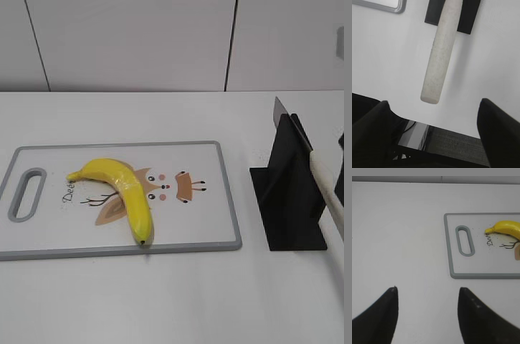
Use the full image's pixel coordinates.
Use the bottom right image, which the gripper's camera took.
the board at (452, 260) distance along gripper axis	28.2 cm
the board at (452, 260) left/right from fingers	6.1 cm right
